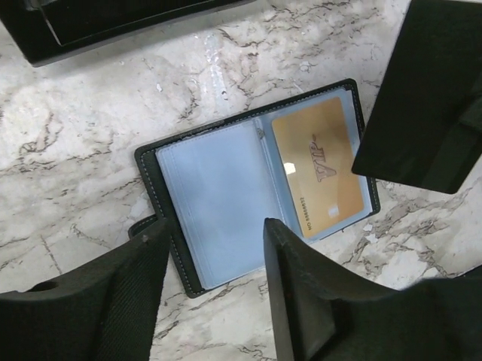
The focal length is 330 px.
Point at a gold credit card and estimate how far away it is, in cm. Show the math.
Pixel: (310, 131)
Opposite edges: (305, 108), (337, 223)
Size in pixels = √((337 − 305)² + (223 − 108)²) = 119 px
Physical size ≈ 8.4 cm
Depth = focal length × physical size / size in pixels = 330 × 8.4 / 119 = 23.3 cm
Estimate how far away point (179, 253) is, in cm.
20.3
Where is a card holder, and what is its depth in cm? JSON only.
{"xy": [221, 184], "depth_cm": 20.2}
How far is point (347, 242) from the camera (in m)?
0.255
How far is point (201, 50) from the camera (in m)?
0.195
